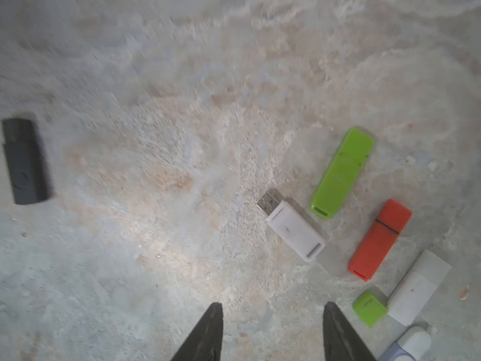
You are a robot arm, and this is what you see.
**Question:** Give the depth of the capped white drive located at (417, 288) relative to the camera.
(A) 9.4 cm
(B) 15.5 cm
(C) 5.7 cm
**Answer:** B

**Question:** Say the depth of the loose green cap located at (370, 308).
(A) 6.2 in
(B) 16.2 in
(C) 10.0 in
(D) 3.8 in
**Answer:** A

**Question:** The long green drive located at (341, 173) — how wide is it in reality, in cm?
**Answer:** 2.1 cm

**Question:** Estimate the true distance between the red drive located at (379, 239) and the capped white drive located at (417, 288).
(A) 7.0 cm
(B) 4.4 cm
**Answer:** B

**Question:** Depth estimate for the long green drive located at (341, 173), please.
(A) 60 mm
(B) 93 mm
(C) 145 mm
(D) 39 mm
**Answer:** C

